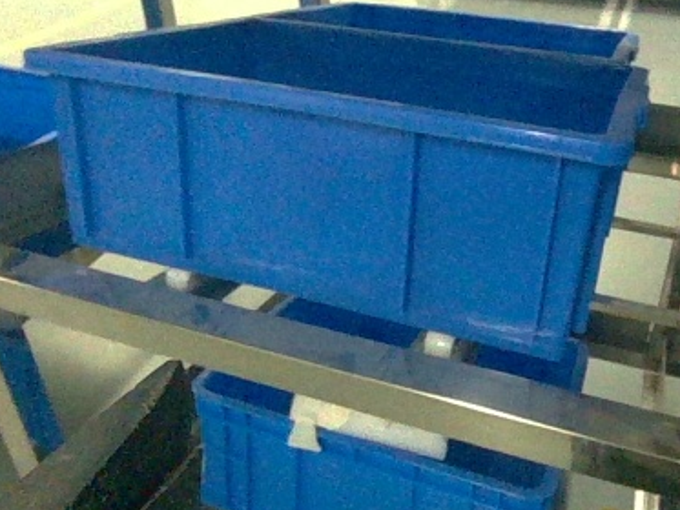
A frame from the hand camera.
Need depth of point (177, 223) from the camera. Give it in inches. Point (177, 223) sits about 24.2 in away.
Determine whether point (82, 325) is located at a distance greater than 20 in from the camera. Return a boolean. True
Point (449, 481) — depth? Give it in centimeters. Roughly 74.9 cm from the viewpoint.
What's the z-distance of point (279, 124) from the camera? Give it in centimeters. Estimated at 53.3 cm.
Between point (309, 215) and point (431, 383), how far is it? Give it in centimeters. My estimate is 15.3 cm.
